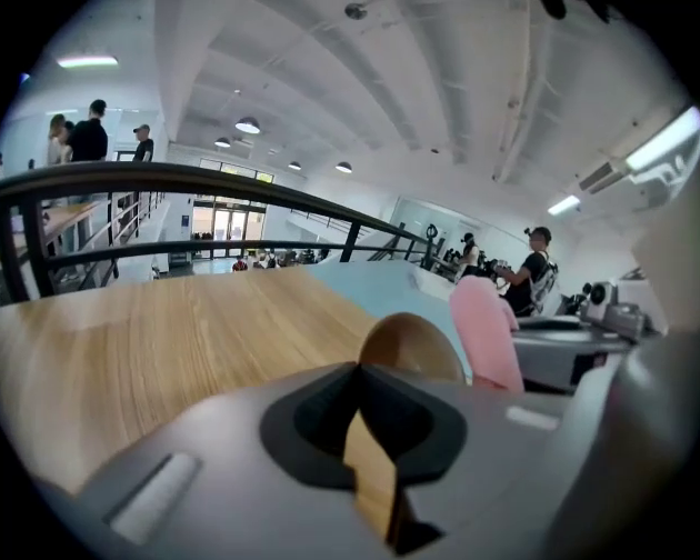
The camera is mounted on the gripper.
I'd like the distance from the camera to the spot at (420, 145).
1. 1438 centimetres
2. 778 centimetres
3. 421 centimetres
3.
I'd like the distance from the camera to the spot at (360, 140).
1. 967 centimetres
2. 471 centimetres
2.
I'd like the distance from the camera to the spot at (466, 209).
1. 427 centimetres
2. 853 centimetres
3. 3408 centimetres
4. 1705 centimetres
1.
I'd like the distance from the camera to the spot at (353, 165).
1. 1150 centimetres
2. 579 centimetres
2.
I'd like the distance from the camera to the spot at (459, 202).
1. 2074 centimetres
2. 948 centimetres
3. 4540 centimetres
4. 433 centimetres
4.
I'd like the distance from the camera to the spot at (446, 150).
1. 559 centimetres
2. 825 centimetres
3. 379 centimetres
3.
Taking depth into account, what's the distance between the spot at (353, 165) and the spot at (446, 150)?
1. 483 centimetres
2. 341 centimetres
2.
Tell me how far it is between the spot at (420, 145) and the spot at (360, 140).
1. 352 centimetres
2. 199 centimetres
2.
